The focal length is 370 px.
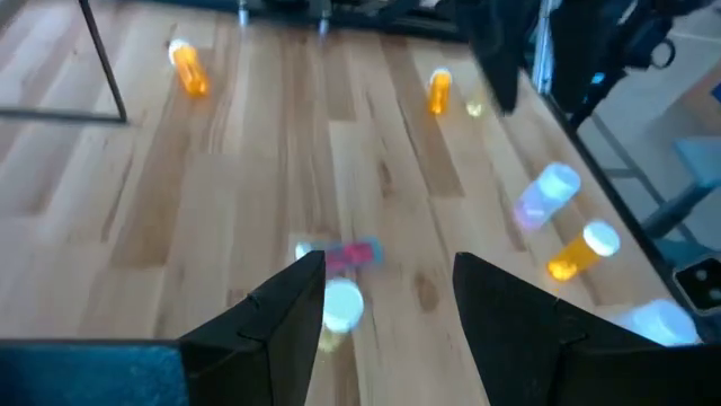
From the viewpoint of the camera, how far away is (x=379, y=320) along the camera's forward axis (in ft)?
0.908

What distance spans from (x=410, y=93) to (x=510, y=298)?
1.395 ft

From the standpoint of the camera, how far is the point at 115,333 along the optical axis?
23.3 centimetres

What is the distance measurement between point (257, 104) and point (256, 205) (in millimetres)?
136

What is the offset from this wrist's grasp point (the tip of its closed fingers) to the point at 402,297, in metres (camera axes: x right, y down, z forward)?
(0.022, 0.054, 0.183)

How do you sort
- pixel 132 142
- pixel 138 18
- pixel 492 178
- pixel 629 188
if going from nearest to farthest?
pixel 132 142
pixel 492 178
pixel 138 18
pixel 629 188

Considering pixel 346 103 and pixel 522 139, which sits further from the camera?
pixel 522 139

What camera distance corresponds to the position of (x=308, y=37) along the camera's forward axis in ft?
1.624

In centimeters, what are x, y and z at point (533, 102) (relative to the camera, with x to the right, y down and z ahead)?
(24.3, -14.8, 51.7)

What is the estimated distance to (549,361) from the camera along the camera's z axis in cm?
6.3

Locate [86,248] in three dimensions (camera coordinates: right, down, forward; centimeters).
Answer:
(-20.1, 3.1, 26.2)

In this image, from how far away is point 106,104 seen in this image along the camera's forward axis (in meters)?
0.349

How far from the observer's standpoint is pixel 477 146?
16.87 inches

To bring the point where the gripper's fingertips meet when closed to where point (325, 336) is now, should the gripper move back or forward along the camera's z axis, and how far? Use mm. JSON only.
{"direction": "forward", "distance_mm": 148}

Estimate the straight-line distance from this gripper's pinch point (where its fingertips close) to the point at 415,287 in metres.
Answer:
0.199

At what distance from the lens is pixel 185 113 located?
1.192ft

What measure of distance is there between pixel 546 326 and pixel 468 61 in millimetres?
555

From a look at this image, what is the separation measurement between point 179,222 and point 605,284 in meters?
0.385

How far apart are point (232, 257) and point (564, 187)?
29.0 centimetres

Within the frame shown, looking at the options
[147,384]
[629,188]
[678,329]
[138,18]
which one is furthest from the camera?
[629,188]

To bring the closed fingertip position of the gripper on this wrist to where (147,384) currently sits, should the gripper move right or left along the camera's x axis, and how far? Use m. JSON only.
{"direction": "left", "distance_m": 0.031}

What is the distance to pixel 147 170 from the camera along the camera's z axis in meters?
0.313

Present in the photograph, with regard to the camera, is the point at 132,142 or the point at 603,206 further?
the point at 603,206

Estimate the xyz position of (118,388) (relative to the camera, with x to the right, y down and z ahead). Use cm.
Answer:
(-2.4, 1.8, 3.5)

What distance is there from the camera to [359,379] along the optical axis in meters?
0.249

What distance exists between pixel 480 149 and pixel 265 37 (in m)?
0.309
